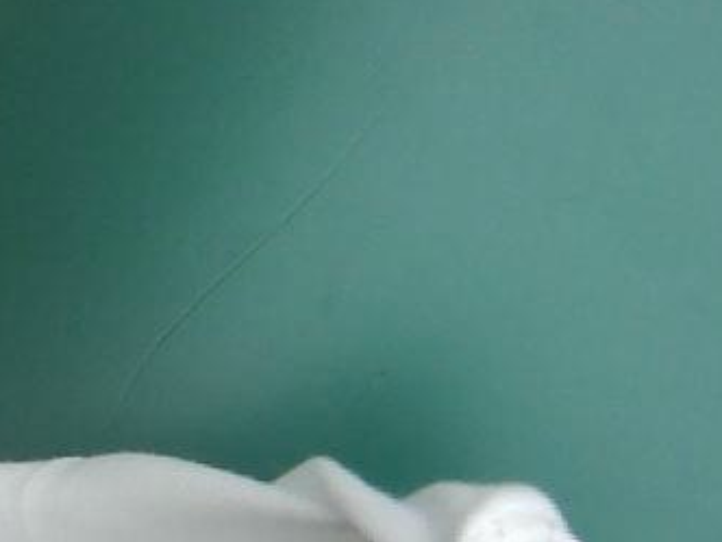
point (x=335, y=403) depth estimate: 25.1 cm
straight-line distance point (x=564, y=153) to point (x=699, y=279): 4.4 cm
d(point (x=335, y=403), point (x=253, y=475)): 2.5 cm
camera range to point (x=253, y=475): 24.9 cm
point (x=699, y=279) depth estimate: 25.3 cm
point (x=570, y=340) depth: 25.2 cm
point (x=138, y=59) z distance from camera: 26.4 cm
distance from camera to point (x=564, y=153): 25.8 cm
